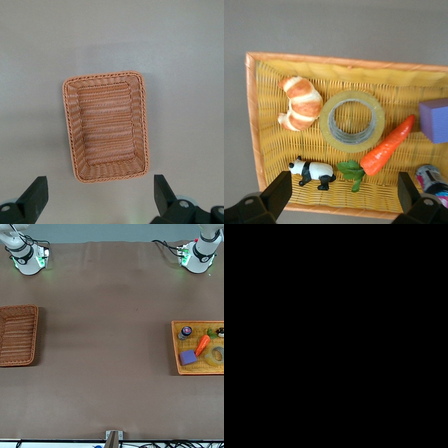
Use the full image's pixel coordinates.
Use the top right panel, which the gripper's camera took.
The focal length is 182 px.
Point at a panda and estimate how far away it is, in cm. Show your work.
Pixel: (312, 170)
Edges: (288, 168), (334, 180)
Size in pixels = sqrt((334 - 288)**2 + (180 - 168)**2) = 48 px
True size ~ 9.5 cm
Distance = focal length * true size / size in pixels = 182 * 9.5 / 48 = 36.0 cm
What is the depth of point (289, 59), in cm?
28.0
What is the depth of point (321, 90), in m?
0.346
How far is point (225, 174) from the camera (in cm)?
39.8
